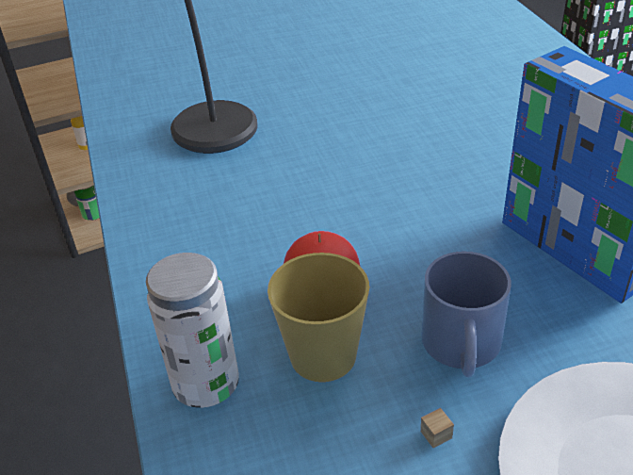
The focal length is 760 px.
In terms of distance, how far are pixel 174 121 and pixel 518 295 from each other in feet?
1.718

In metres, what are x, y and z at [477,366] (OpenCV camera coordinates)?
(0.151, 0.121, 0.707)

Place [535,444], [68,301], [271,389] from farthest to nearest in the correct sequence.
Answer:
[68,301]
[271,389]
[535,444]

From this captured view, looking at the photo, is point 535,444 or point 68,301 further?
point 68,301

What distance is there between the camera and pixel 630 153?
0.670m

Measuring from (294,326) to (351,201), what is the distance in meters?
0.296

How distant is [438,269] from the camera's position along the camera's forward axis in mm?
716

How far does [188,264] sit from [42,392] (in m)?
1.338

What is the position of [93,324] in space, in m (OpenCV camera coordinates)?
(-0.568, 0.222, 1.966)

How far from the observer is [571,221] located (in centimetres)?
77.0

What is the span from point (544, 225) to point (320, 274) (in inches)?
10.36

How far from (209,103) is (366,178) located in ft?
0.781

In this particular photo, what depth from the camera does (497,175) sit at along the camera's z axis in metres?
0.935

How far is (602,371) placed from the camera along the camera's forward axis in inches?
26.64

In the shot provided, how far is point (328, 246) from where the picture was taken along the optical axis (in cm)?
74.3

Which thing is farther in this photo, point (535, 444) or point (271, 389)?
point (271, 389)

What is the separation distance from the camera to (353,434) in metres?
0.661

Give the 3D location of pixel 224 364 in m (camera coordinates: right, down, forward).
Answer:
(-0.080, 0.110, 0.666)

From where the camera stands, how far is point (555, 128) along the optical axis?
0.735m

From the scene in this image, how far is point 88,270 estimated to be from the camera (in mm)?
2127

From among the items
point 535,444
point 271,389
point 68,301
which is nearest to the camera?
point 535,444

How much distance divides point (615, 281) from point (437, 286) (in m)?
0.185
